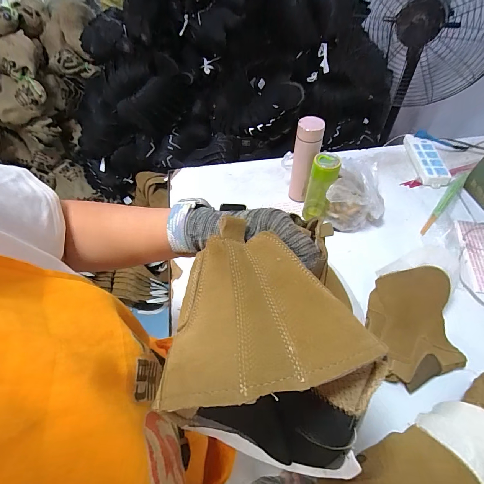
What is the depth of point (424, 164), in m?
0.944
